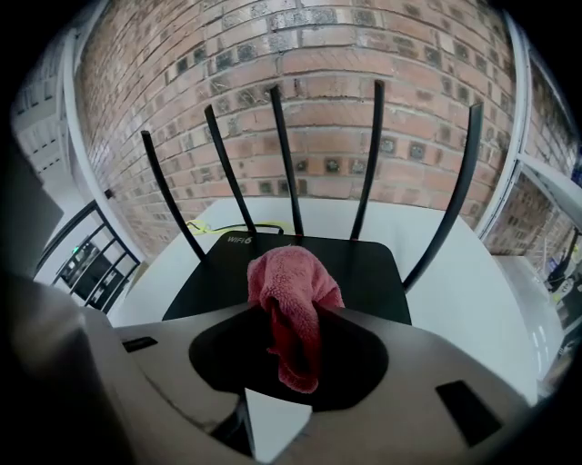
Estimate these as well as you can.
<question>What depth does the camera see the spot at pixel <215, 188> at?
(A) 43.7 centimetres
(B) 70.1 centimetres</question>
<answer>A</answer>
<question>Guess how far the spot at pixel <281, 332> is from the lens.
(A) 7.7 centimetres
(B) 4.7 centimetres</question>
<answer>A</answer>
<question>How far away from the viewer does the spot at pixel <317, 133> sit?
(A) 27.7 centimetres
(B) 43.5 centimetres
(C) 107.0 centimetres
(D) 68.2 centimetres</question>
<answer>A</answer>
